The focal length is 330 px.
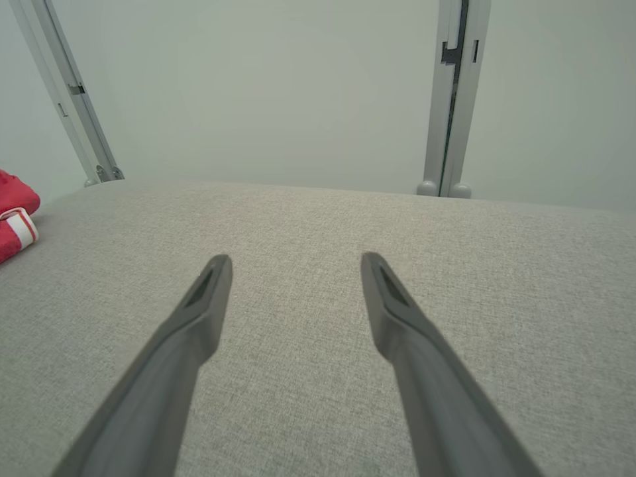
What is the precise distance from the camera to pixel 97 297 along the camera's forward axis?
0.880 ft

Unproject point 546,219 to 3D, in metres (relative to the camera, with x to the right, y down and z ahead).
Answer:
(0.220, -0.018, 0.336)

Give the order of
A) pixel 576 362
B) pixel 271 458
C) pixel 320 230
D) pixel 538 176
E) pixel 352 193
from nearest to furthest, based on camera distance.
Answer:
pixel 271 458, pixel 576 362, pixel 320 230, pixel 352 193, pixel 538 176

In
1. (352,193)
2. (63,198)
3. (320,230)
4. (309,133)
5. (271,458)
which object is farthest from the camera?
(309,133)

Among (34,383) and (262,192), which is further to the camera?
(262,192)

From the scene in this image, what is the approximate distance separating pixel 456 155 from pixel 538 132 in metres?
0.135

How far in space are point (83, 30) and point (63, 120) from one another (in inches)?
9.74

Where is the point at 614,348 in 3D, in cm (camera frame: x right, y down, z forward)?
(17.2, 6.4, 20.2)

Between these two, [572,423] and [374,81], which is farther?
[374,81]

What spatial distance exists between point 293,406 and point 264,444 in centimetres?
2.4

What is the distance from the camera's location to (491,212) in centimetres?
35.6

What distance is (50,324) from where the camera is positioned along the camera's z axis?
246 millimetres

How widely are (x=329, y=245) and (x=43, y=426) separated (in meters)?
0.245

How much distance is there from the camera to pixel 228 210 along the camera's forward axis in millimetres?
392

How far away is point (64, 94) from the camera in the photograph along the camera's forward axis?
83.2cm

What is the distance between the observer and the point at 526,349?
0.204 m

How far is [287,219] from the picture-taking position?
0.358 metres

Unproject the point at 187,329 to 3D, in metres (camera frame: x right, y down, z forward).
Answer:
(-0.032, 0.022, 0.077)

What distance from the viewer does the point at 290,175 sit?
0.831 m

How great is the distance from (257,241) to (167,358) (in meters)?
0.255

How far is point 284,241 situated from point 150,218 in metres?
0.190

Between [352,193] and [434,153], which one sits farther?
[434,153]

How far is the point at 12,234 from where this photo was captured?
0.333 meters
